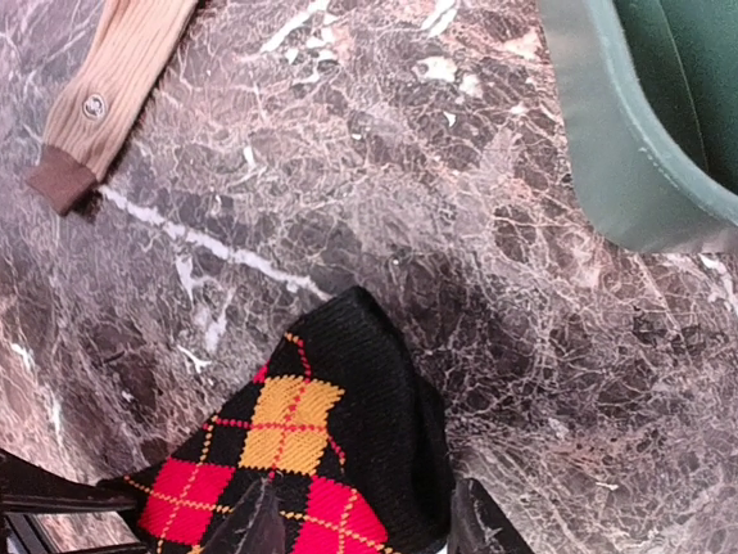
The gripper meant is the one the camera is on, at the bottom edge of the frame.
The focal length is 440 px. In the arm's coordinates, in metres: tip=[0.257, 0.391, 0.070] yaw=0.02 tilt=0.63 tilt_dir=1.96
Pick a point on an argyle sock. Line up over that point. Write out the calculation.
Argyle sock: at (339, 420)
Going straight down, the gripper lands at: (393, 491)
Error right in the image ≈ -0.020 m
Error up in the image ≈ 0.021 m
Image right, in the arm's axes = (cos(yaw), sin(yaw)) = (cos(0.02), sin(0.02)) = (1.000, 0.020)
Image up, in the arm's axes = (-sin(yaw), cos(yaw)) = (-0.020, 1.000)
Move = error right · image right + error up · image up = -0.020 · (1.000, 0.020) + 0.021 · (-0.020, 1.000) = (-0.020, 0.021) m
New position = tip + move = (0.257, 0.391) + (-0.020, 0.021) = (0.237, 0.412) m
Distance to move = √((-0.020)² + 0.021²) = 0.029 m
Lined up already (within 0.02 m)? 0.029 ≥ 0.02, so no
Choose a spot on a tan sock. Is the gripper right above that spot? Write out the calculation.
Tan sock: at (94, 115)
Going straight down, the gripper lands at: (393, 491)
Error right in the image ≈ -0.162 m
Error up in the image ≈ 0.169 m
Image right, in the arm's axes = (cos(yaw), sin(yaw)) = (cos(0.02), sin(0.02)) = (1.000, 0.020)
Image up, in the arm's axes = (-sin(yaw), cos(yaw)) = (-0.020, 1.000)
Move = error right · image right + error up · image up = -0.162 · (1.000, 0.020) + 0.169 · (-0.020, 1.000) = (-0.165, 0.166) m
New position = tip + move = (0.257, 0.391) + (-0.165, 0.166) = (0.092, 0.557) m
Distance to move = √((-0.165)² + 0.166²) = 0.234 m
Lined up (within 0.02 m)? 0.234 ≥ 0.02, so no
